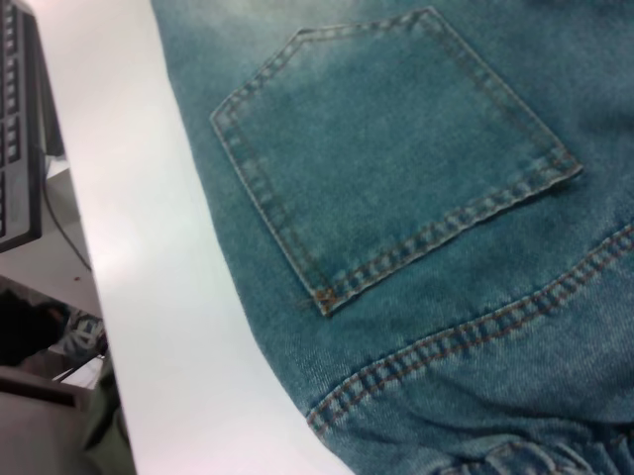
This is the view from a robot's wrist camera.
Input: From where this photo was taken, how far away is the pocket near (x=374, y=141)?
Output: It's 27.2cm away.
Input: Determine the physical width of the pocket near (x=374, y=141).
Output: I'd say 12.2cm.
